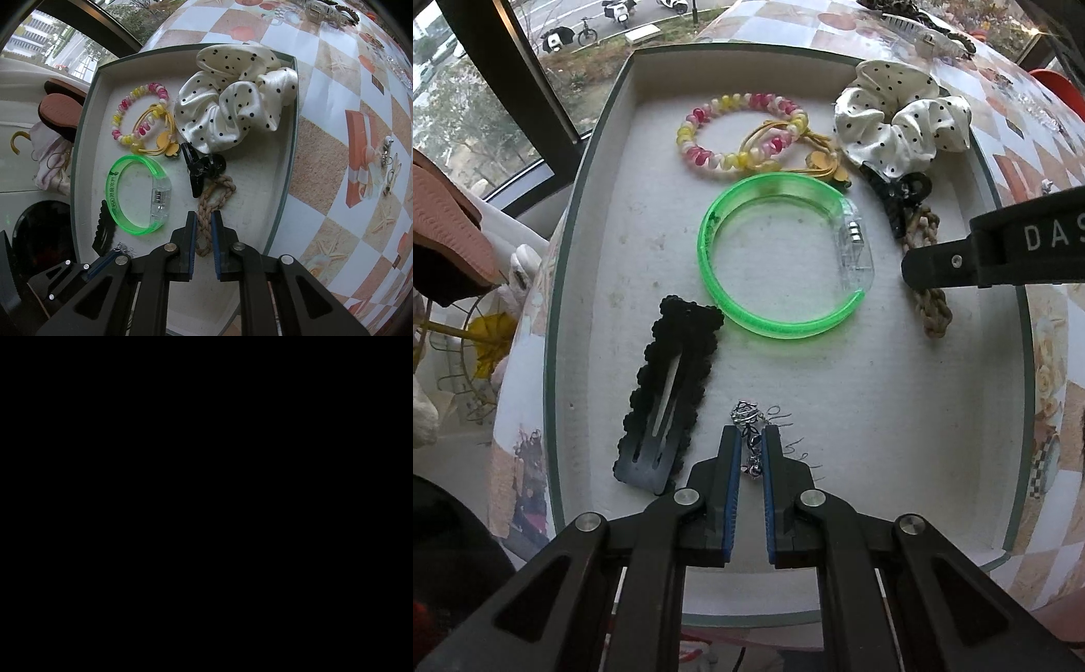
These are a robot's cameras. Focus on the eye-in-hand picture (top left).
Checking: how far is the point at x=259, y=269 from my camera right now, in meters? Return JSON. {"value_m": 0.060}
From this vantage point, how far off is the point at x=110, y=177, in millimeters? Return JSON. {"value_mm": 146}
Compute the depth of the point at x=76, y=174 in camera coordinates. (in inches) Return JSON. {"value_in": 5.8}
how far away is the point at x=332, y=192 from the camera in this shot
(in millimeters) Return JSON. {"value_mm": 104}
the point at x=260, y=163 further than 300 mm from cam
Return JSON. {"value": false}
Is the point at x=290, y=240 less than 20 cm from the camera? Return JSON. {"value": true}
